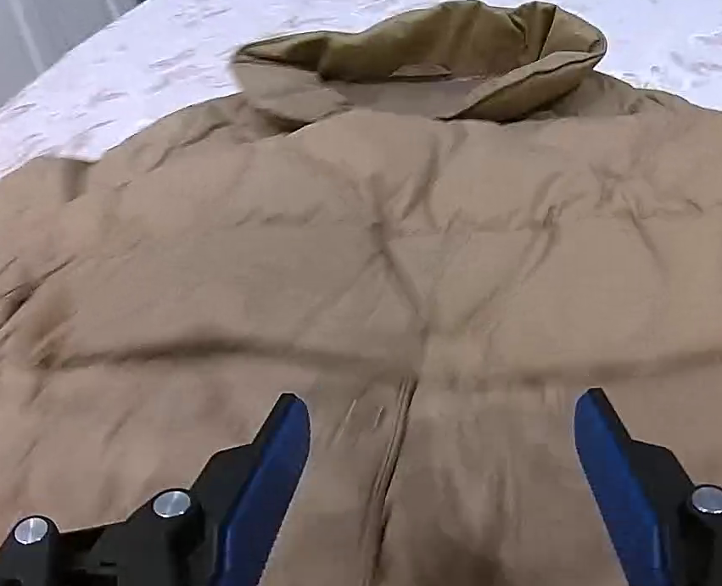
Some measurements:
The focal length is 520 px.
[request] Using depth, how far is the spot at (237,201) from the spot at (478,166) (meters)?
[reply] My estimate is 0.130 meters.
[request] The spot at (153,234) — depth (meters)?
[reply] The camera is 0.274 meters from the spot at (153,234).
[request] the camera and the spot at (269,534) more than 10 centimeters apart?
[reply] no
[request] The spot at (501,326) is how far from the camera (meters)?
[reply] Somewhere near 0.194 meters.
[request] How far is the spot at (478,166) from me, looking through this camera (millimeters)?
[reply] That's 244 millimeters.
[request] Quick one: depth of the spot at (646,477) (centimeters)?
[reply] The spot at (646,477) sits about 7.5 centimeters away.
